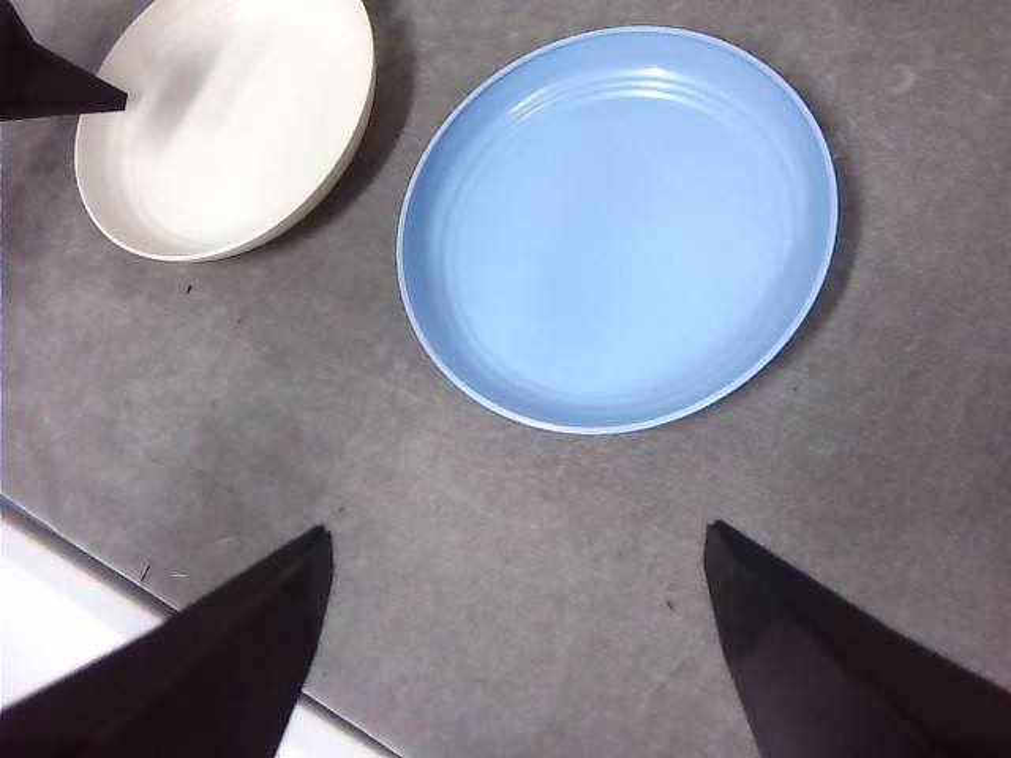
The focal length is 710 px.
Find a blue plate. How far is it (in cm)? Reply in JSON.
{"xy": [618, 229], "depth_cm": 34.5}
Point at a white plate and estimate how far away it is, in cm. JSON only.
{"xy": [229, 127], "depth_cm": 42.7}
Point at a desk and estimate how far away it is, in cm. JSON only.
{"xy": [522, 521], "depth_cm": 32.5}
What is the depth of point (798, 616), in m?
0.09
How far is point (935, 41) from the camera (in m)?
0.33
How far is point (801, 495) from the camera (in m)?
0.30
